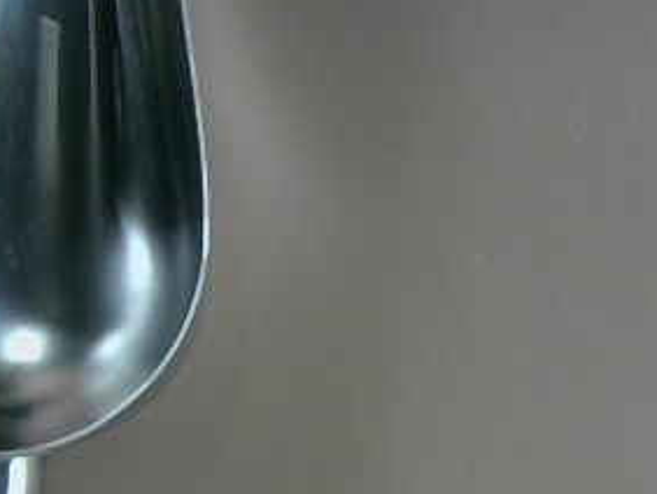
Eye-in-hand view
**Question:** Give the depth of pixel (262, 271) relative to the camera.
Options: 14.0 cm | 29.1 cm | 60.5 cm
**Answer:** 29.1 cm

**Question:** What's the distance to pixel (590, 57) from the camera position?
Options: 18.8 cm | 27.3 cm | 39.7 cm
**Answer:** 27.3 cm

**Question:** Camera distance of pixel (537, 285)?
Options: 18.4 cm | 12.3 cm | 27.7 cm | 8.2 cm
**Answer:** 27.7 cm

